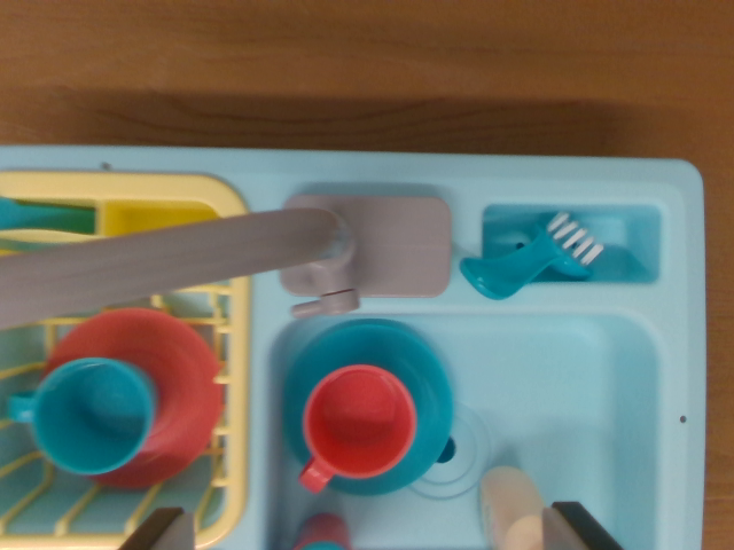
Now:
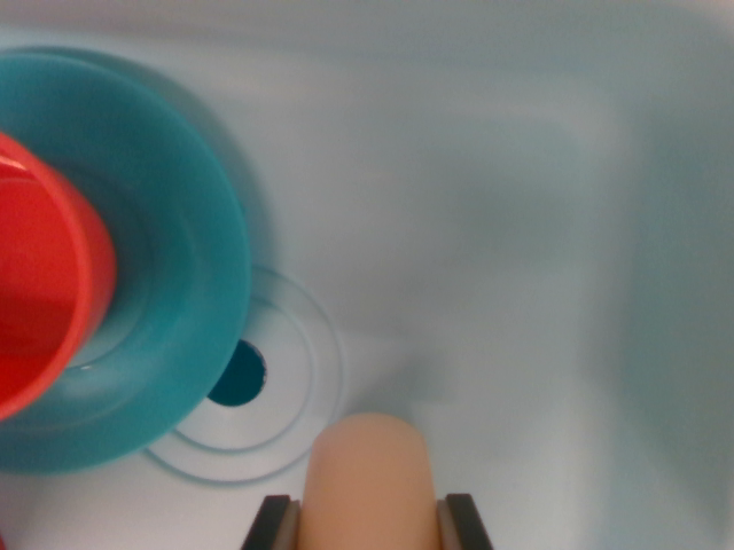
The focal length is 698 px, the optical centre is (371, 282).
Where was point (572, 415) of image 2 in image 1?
[594, 461]
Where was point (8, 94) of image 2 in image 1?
[356, 341]
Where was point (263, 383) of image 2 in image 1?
[454, 452]
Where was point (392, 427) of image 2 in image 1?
[517, 470]
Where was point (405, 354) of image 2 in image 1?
[517, 437]
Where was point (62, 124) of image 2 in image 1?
[377, 351]
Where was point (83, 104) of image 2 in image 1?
[385, 343]
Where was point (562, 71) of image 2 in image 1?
[578, 318]
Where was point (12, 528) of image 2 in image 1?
[353, 521]
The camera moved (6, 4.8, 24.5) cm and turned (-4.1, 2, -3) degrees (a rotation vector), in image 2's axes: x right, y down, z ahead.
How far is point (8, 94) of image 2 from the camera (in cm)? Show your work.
Match in image 1: (356, 341)
Lens distortion: small
Corrected for the turn = (356, 341) rotated by (4.1, -2, 3) degrees = (330, 289)
Parallax in x = 330 - 8 = 322 px
Pixels from centre = 330 - 371 = -41 px
Depth = (focal length × move right - pixels from centre × move ahead) / parallax = (698 × 6 - (-41) × 24.5) / 322 = (4188 - (-1004.5)) / 322 = 5192.5 / 322 = 16.1 cm
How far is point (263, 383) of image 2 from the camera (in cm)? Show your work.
Match in image 1: (454, 452)
Lens distortion: small
Corrected for the turn = (454, 452) rotated by (4.1, -2, 3) degrees = (421, 403)
Parallax in x = 421 - 263 = 158 px
Pixels from centre = 421 - 371 = 50 px
Depth = (focal length × move right - pixels from centre × move ahead) / parallax = (698 × 6 - 50 × 24.5) / 158 = (4188 - 1225) / 158 = 2963 / 158 = 18.8 cm
